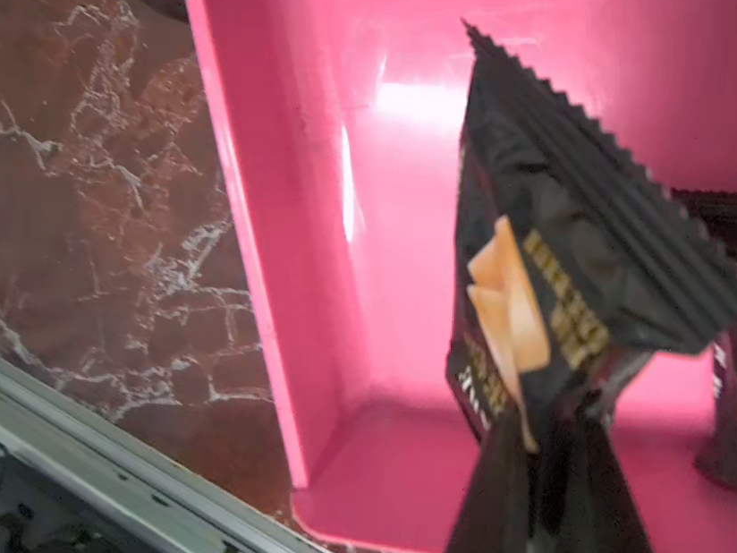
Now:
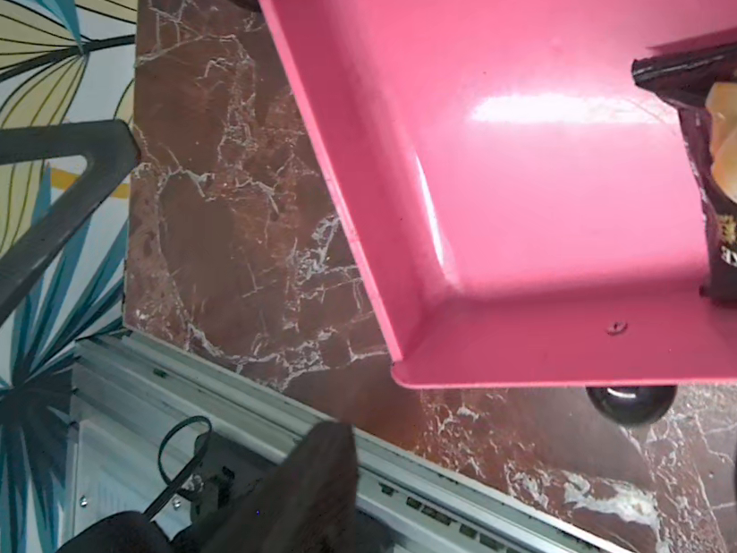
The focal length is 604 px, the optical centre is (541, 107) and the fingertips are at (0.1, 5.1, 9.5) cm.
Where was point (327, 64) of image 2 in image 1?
[265, 102]
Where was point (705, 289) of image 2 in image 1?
[703, 463]
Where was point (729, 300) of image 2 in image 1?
[732, 484]
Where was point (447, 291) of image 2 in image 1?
[372, 391]
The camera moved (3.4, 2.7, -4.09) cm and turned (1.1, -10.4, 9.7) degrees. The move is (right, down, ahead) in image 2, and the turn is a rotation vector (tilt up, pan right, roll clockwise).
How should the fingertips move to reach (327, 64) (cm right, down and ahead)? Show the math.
Same point in image 1: (265, 102)
Lens distortion: small
Corrected for the turn = (265, 102) rotated by (-1.1, 10.4, -9.7) degrees = (392, 148)
Disparity in y = 148 - 64 = 84 px
Pixels from centre = 148 - 107 = 41 px
Depth = (focal length * move down - pixels from centre * move ahead) / disparity = (604 * 2.7 - 41 * (-4.09)) / 84 = (1630.8 - (-167.69)) / 84 = 1798.49 / 84 = 21.4 cm
Right of the camera = (x - centre x) * depth / focal length = (327 - 541) * 21.4 / 604 = -7.6 cm
Down from the camera = (y - centre y) * depth / focal length = (64 - 107) * 21.4 / 604 = -1.5 cm
From the fingertips = (right, down, depth) - fingertips = (-7.6, -1.5, 21.4) - (0.1, 5.1, 9.5) = (-7.7, -6.6, 11.9) cm
Between the fingers? no
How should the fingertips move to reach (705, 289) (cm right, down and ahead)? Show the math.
Same point in image 1: (703, 463)
Lens distortion: small
Corrected for the turn = (703, 463) rotated by (-1.1, 10.4, -9.7) degrees = (897, 463)
Disparity in x = 897 - 705 = 192 px
Pixels from centre = 897 - 541 = 356 px
Depth = (focal length * move right - pixels from centre * move ahead) / disparity = (604 * 3.4 - 356 * (-4.09)) / 192 = (2053.6 - (-1456.04)) / 192 = 3509.64 / 192 = 18.3 cm
Right of the camera: about 5.0 cm
Down from the camera: about 5.1 cm
From the fingertips = (right, down, depth) - fingertips = (5.0, 5.1, 18.3) - (0.1, 5.1, 9.5) = (4.9, 0.0, 8.8) cm
Between the fingers? no
